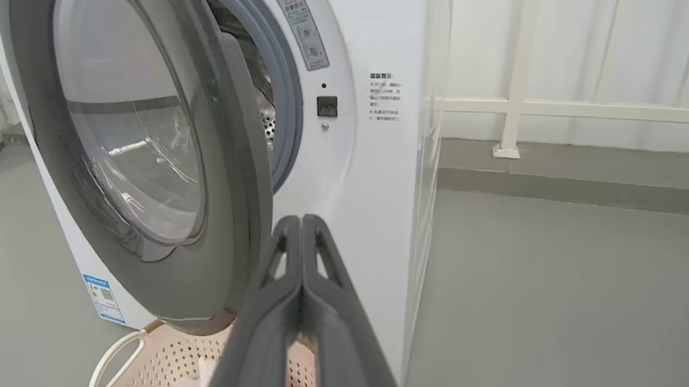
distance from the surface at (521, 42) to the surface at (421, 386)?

Approx. 89 centimeters.

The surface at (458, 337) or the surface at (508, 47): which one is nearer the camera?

The surface at (458, 337).

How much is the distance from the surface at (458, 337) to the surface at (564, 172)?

Approx. 70 centimeters.

